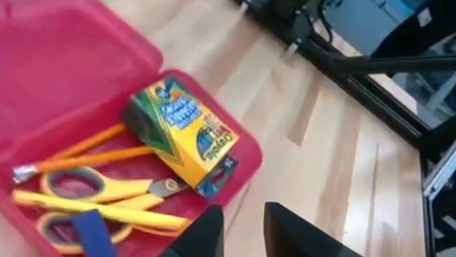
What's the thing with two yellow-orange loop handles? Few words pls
A pair of scissors
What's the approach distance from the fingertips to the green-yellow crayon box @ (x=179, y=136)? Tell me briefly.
To be level with the green-yellow crayon box @ (x=179, y=136), the gripper must still advance 19.6 cm.
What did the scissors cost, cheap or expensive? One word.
Unknown
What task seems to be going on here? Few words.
Packing or unpacking school supplies
